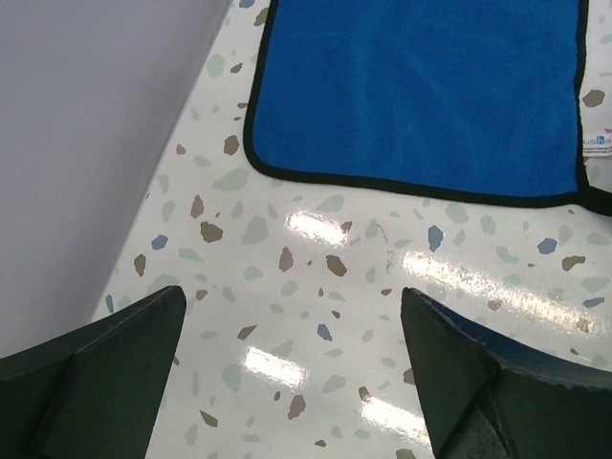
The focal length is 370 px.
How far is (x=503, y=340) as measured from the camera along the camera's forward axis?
9.1 cm

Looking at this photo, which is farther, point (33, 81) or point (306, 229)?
point (306, 229)

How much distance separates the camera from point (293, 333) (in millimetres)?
310

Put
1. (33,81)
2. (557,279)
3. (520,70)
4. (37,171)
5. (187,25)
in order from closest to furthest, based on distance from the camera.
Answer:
(33,81)
(37,171)
(557,279)
(520,70)
(187,25)

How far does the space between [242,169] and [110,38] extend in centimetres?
14.0

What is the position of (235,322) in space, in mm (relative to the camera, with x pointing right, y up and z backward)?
(-65, -77, -316)

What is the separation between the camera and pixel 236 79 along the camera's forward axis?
35.2 centimetres

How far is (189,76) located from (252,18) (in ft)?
0.273

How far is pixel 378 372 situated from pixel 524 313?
0.411 feet

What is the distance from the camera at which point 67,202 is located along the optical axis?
292 mm

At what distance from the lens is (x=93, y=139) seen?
29.5 cm

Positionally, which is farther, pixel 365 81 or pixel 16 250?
pixel 365 81

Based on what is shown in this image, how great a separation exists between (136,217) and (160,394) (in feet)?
0.842

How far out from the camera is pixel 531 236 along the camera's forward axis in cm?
30.1

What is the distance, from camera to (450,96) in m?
0.321

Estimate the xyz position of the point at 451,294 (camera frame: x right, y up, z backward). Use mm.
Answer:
(113, -50, -301)

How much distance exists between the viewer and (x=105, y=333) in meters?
0.094
